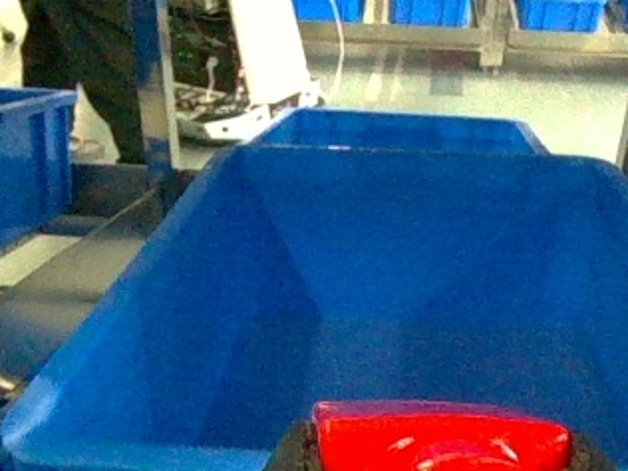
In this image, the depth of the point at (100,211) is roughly 1191 mm.
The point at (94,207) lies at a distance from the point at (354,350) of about 634 mm.
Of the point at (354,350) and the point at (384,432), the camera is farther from the point at (354,350).
